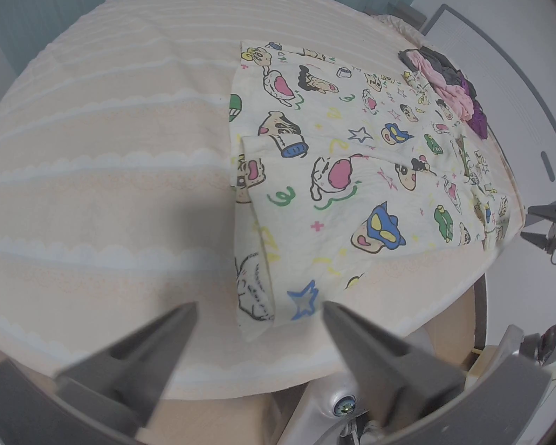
Q1. Which is nearer to the camera, would you say: pixel (391, 233) or pixel (287, 113)?
A1. pixel (391, 233)

Q2. Along the viewing direction, how far away is pixel (341, 242), in millimetres? Digits only.
A2. 123

Q3. What distance separates pixel (276, 166) from the camera, in millimetres? Digits only.
A3. 127

Q4. Tell me the distance between the camera and pixel (331, 112). Report lengths in millimetres. Digits only.
A4. 184

Q5. Range to pixel (225, 236), in millimetres? Digits only.
A5. 118

Q6. What's the distance from my viewpoint to pixel (321, 362), in millimetres? Digits only.
A6. 116

Q7. What's the as-the-crow-flies distance from pixel (391, 233) to pixel (341, 242), in millimetres? Digits only.
A7. 56

